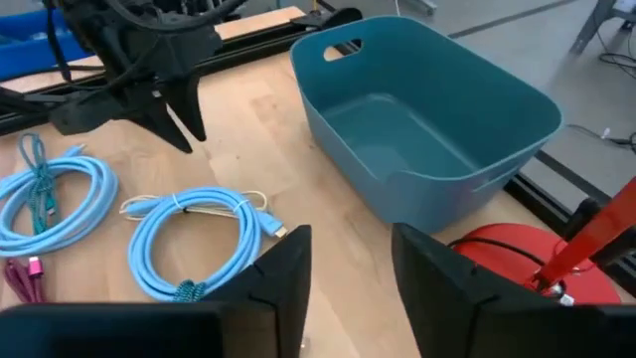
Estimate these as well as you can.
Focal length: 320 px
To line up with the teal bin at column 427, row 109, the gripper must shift right.
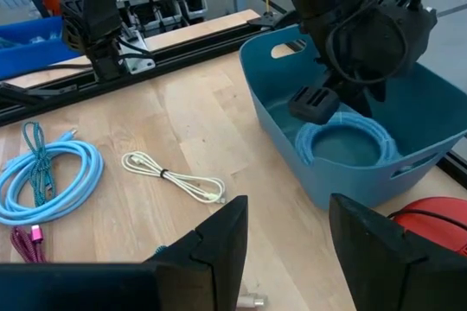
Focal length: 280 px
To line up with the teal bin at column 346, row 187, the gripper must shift right.
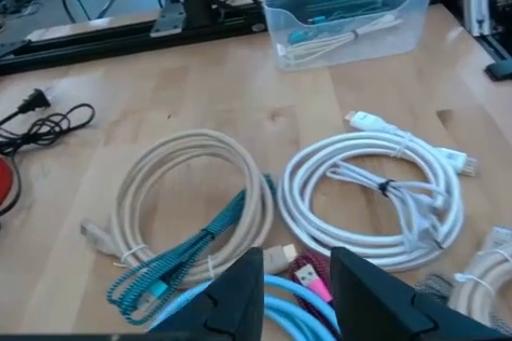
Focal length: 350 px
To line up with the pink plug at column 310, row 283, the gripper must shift right.
